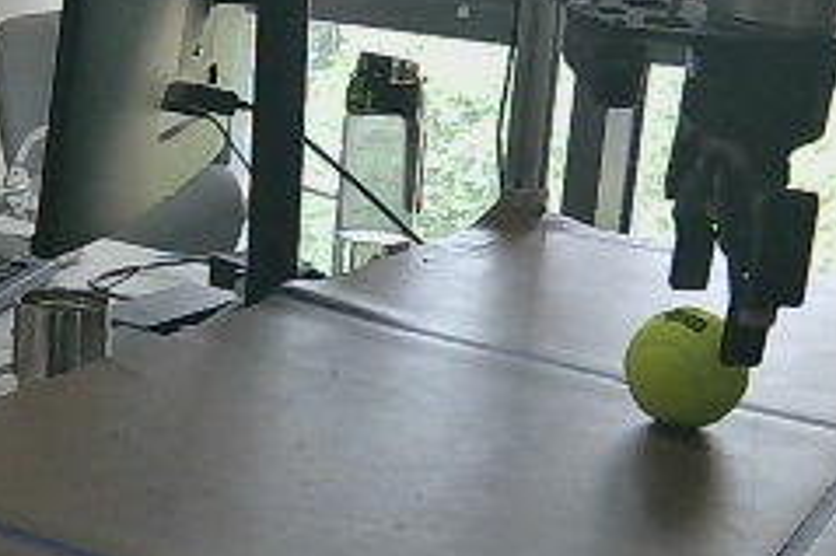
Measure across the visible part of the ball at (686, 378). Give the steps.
Actual size: about 6.3 cm
Edges: (658, 317), (708, 424)
Size in the image = sqrt((708 - 658)^2 + (424 - 317)^2) = 118 px
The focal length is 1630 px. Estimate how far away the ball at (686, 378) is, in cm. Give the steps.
Depth = focal length * actual size / size in the image = 1630 * 6.3 / 118 = 87.0 cm
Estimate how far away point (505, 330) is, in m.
1.06
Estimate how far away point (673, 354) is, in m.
0.87
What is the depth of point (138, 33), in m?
1.09
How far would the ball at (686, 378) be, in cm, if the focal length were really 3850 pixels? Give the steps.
Depth = focal length * actual size / size in the image = 3850 * 6.3 / 118 = 205.6 cm
